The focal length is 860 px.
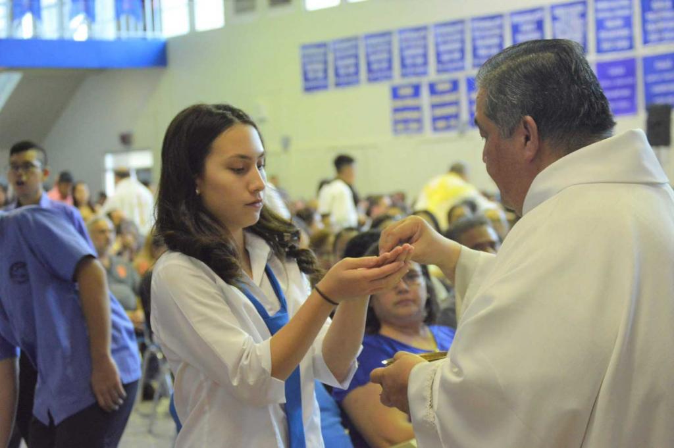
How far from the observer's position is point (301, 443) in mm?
2098

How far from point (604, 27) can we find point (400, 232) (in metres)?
11.0

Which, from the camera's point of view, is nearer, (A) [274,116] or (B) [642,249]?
(B) [642,249]

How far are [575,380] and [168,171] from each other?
1.13 m

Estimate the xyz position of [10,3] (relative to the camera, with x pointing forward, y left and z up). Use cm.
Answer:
(1533, 580, 392)

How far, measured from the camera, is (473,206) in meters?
7.58

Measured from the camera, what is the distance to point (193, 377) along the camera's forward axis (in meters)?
2.07

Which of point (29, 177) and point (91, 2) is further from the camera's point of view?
point (91, 2)

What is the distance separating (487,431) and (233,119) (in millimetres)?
1010

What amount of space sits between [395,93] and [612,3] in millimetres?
4012

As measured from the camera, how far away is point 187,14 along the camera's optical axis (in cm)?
1766

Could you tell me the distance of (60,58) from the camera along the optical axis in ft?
50.6

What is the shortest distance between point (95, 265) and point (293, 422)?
3.99ft

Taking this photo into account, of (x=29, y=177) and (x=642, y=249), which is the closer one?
(x=642, y=249)

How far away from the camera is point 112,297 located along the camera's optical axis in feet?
10.9

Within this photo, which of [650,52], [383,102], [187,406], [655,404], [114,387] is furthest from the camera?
[383,102]

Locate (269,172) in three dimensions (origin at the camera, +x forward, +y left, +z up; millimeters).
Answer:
(16594, 1299, 988)

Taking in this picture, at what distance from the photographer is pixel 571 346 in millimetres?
1640

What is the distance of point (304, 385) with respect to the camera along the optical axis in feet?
7.32

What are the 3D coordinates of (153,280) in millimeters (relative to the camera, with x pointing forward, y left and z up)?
(2113, 451, -139)

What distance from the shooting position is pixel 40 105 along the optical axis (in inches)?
738

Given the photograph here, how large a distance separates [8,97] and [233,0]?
503 centimetres

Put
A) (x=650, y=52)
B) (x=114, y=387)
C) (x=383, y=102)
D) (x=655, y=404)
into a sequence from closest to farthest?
(x=655, y=404) < (x=114, y=387) < (x=650, y=52) < (x=383, y=102)
